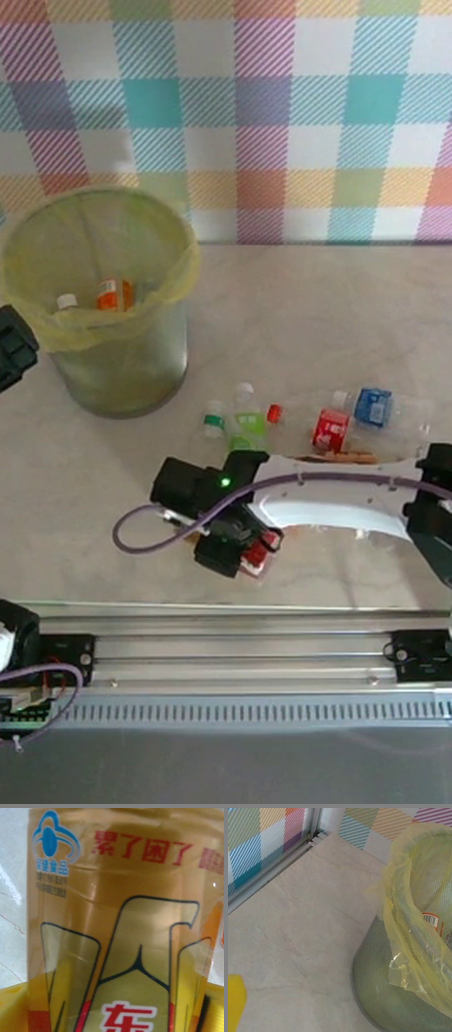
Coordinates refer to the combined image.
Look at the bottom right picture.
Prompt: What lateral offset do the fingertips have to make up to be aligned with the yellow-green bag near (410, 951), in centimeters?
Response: right: 4.6 centimeters

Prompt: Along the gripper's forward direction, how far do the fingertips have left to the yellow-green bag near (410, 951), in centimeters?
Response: 10.4 centimeters

